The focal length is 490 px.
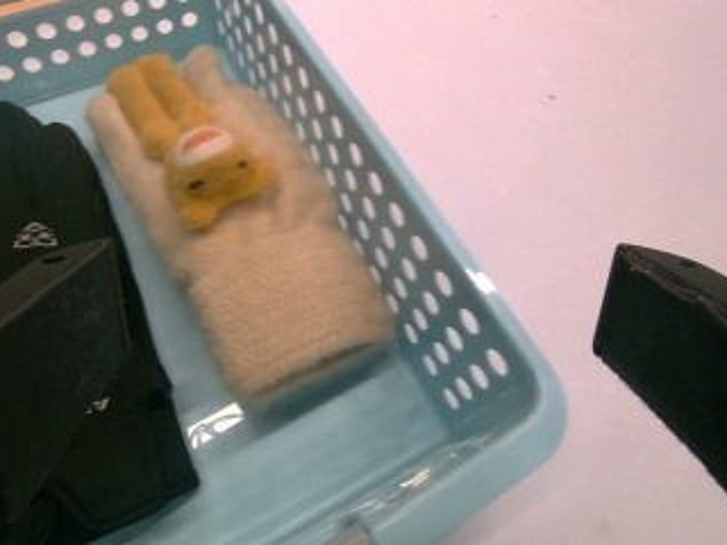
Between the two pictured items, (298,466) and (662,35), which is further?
(662,35)

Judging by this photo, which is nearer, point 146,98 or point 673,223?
point 146,98

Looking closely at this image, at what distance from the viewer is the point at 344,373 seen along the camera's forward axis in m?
0.21

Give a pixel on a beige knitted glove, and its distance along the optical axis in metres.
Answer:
[260,260], 0.186 metres

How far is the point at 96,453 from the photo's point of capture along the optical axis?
0.16 meters

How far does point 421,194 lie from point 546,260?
0.12 m

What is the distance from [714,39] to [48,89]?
0.43 m

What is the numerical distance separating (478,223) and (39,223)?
0.673 ft

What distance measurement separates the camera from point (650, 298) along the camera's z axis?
81 mm

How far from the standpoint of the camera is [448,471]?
0.13 meters

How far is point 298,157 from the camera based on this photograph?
0.21 m

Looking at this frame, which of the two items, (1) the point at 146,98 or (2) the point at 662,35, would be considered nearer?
(1) the point at 146,98

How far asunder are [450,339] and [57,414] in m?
0.13

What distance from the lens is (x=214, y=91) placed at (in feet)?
0.78

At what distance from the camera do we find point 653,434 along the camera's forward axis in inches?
8.74

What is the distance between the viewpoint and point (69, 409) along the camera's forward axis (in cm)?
7.2

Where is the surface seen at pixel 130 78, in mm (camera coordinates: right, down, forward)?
(-120, -100, 246)

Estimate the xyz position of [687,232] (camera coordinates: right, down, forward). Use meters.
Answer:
(0.173, -0.021, 0.275)
